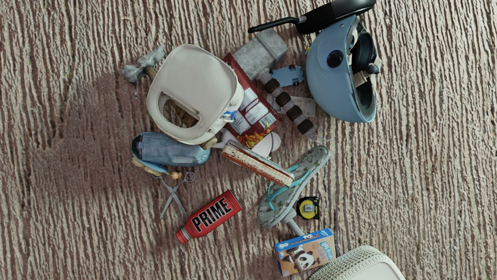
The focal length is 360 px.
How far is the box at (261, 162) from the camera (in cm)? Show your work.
Endpoints: (224, 146), (292, 182)
True size ≈ 18.2 cm
Size in the image = √((292 − 224)² + (182 − 146)²) = 77 px
Distance = focal length × true size ÷ size in the image = 360 × 18.2 ÷ 77 = 85.1 cm
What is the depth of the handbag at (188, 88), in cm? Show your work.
Endpoints: (218, 57), (171, 138)
True size ≈ 20.9 cm
Size in the image = √((218 − 171)² + (138 − 57)²) = 94 px
Distance = focal length × true size ÷ size in the image = 360 × 20.9 ÷ 94 = 80.0 cm
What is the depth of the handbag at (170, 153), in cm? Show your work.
Endpoints: (132, 139), (203, 164)
True size ≈ 18.3 cm
Size in the image = √((203 − 132)² + (164 − 139)²) = 75 px
Distance = focal length × true size ÷ size in the image = 360 × 18.3 ÷ 75 = 87.8 cm
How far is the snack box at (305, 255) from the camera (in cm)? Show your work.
Endpoints: (277, 261), (334, 243)
True size ≈ 15.4 cm
Size in the image = √((334 − 277)² + (261 − 243)²) = 60 px
Distance = focal length × true size ÷ size in the image = 360 × 15.4 ÷ 60 = 92.4 cm
